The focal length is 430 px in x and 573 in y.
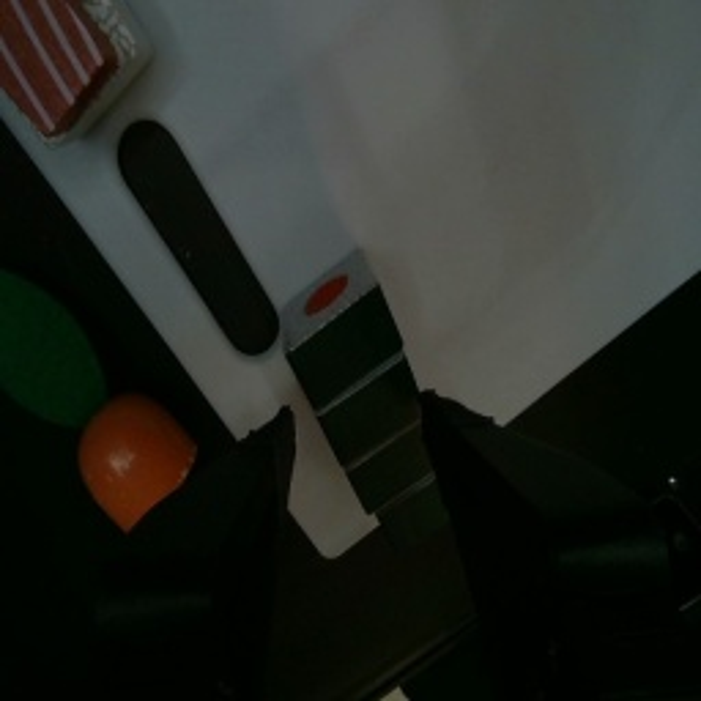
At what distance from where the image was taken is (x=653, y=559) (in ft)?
0.236

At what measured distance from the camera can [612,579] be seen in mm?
72

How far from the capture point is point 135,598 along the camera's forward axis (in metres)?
0.069

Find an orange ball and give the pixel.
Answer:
(130, 461)

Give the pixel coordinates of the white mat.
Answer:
(521,193)

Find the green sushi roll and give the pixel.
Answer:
(351, 398)

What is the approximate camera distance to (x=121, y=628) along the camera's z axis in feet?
0.225
